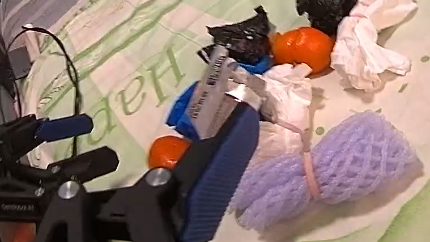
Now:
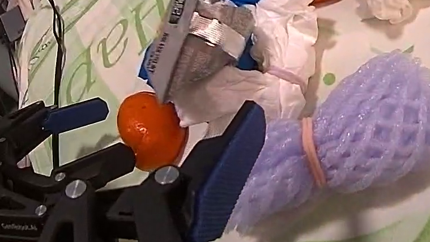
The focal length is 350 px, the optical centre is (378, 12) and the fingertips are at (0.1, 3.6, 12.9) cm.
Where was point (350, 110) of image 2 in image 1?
[336, 147]
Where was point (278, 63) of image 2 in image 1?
[284, 117]
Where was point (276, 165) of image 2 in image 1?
[286, 182]
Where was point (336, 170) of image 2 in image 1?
[326, 185]
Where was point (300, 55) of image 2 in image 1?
[299, 112]
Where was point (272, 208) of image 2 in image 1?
[282, 213]
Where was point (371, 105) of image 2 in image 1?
[350, 145]
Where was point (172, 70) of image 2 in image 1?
[213, 119]
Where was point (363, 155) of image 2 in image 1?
[345, 175]
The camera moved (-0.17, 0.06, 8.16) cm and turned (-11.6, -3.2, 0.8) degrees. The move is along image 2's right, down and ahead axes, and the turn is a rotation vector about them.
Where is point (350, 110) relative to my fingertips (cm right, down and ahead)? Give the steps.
Same point in image 1: (336, 147)
Lens distortion: too large to triangulate
Estimated depth: about 14.7 cm
Right of the camera = (x - centre x) * depth / focal length = (350 - 378) * 14.7 / 350 = -1.2 cm
Down from the camera = (y - centre y) * depth / focal length = (110 - 12) * 14.7 / 350 = 4.1 cm
Offset = (right, down, depth) - fingertips = (-1.2, 4.1, 14.7) - (0.1, 3.6, 12.9) = (-1.3, 0.5, 1.8) cm
Between the fingers? no
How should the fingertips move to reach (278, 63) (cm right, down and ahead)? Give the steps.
Same point in image 1: (284, 117)
Lens distortion: too large to triangulate
Estimated depth: about 19.0 cm
Right of the camera: about -5.6 cm
Down from the camera: about 2.9 cm
Offset = (right, down, depth) - fingertips = (-5.6, 2.9, 19.0) - (0.1, 3.6, 12.9) = (-5.7, -0.7, 6.1) cm
Between the fingers? no
